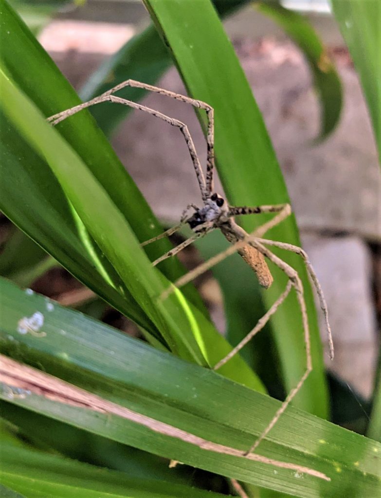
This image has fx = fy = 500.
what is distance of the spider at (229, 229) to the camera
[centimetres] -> Around 9.3 cm
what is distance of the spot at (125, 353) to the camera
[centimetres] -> Around 6.7 cm
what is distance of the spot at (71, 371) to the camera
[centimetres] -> Around 6.6 cm
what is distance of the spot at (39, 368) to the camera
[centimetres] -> Around 6.6 cm
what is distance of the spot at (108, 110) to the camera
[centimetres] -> Around 11.3 cm
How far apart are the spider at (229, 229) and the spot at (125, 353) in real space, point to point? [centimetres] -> Around 3.5 cm
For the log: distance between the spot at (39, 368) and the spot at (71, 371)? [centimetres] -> Around 0.4 cm
